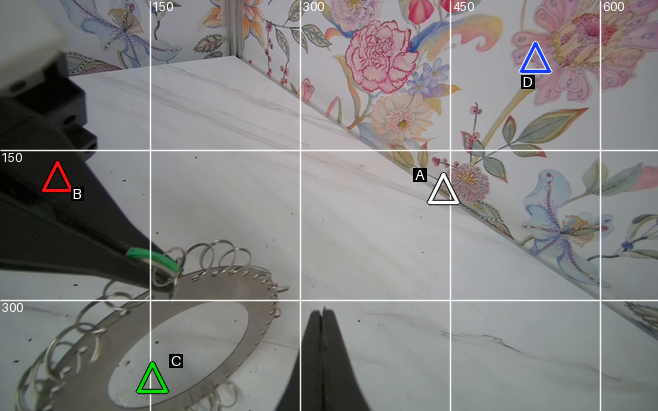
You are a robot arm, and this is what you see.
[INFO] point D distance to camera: 354 millimeters
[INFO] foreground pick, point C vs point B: point B
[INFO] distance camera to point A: 529 millimeters
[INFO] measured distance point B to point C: 205 millimeters
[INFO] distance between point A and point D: 260 millimeters
